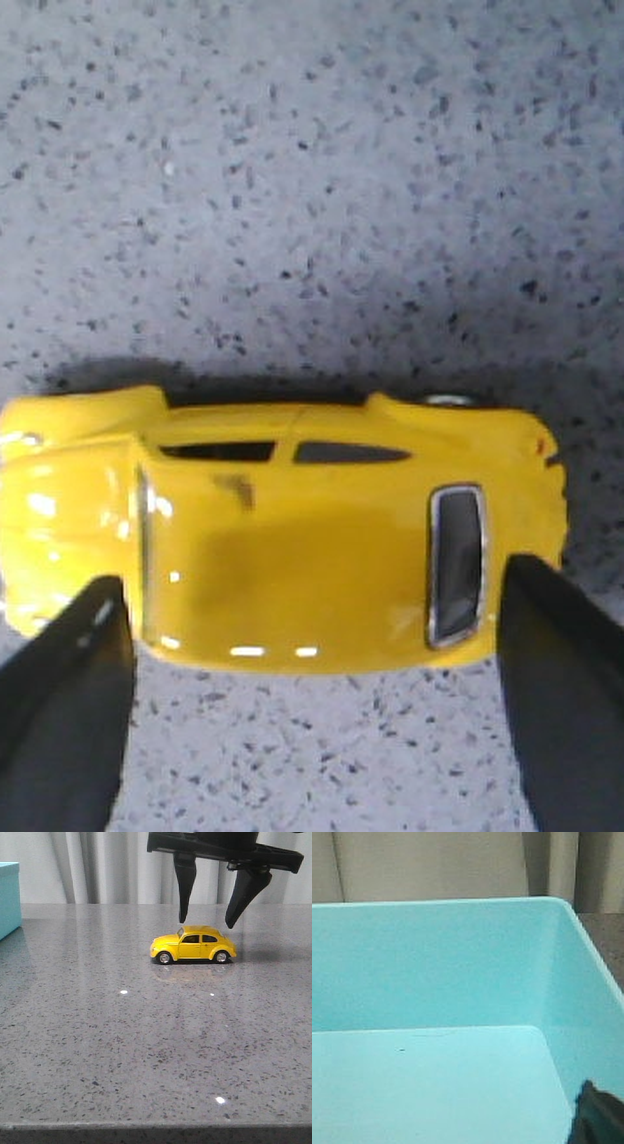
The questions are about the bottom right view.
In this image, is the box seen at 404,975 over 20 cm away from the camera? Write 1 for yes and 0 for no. 1
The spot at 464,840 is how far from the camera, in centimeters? 61.2 cm
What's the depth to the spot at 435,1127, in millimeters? 388 mm
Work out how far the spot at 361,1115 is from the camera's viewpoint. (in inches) 15.6 in
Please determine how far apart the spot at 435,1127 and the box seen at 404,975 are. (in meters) 0.114 m
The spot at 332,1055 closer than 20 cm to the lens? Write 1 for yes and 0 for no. 0
